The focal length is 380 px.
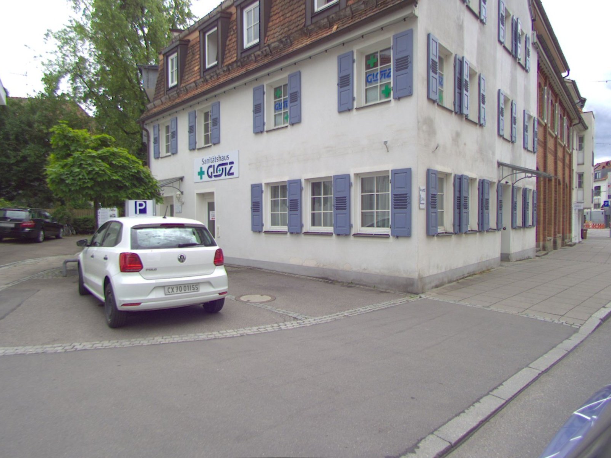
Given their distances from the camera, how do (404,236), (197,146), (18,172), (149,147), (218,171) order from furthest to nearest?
(18,172)
(149,147)
(197,146)
(218,171)
(404,236)

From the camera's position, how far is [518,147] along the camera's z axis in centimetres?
1299

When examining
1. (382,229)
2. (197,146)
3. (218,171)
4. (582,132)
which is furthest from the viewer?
(582,132)

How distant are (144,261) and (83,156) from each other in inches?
204

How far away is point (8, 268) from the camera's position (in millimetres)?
9404

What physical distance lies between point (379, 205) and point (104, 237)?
18.8ft

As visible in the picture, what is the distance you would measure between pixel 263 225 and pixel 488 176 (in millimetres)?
6194

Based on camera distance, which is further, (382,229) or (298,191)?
(298,191)

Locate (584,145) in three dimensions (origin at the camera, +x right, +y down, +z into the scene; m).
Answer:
(22.65, -6.49, 32.26)

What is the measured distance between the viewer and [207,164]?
12.4 m

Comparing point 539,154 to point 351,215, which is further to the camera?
point 539,154

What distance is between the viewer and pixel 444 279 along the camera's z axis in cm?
859

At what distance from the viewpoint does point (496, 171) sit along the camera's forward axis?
11.2m

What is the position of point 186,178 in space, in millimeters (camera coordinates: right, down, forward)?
(-4281, -1742, 13348)

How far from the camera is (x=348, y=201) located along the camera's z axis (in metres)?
8.65

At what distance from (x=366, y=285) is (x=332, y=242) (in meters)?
1.34

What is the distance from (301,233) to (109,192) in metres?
4.77

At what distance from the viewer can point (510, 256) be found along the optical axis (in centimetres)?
1279

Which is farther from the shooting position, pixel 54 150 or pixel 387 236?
pixel 54 150

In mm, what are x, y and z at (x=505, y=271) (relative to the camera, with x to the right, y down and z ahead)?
(5281, 1080, 10412)

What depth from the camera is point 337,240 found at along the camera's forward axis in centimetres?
900

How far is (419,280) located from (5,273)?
941 cm

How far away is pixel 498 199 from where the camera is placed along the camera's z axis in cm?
1149
